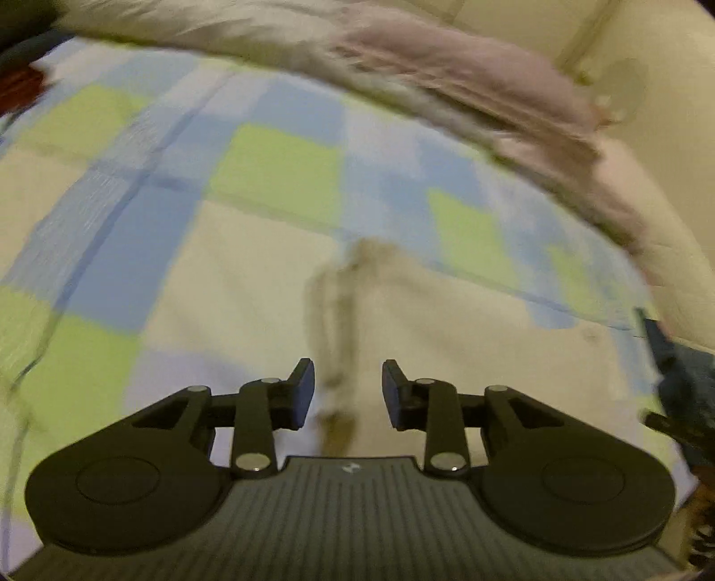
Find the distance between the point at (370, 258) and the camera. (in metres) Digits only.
0.343
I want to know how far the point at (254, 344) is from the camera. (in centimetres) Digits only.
24.4
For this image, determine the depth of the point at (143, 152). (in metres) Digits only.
0.309
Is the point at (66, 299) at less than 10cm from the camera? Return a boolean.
False
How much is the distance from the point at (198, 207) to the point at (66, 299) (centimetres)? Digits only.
15.7
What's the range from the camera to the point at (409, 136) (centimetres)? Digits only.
57.6
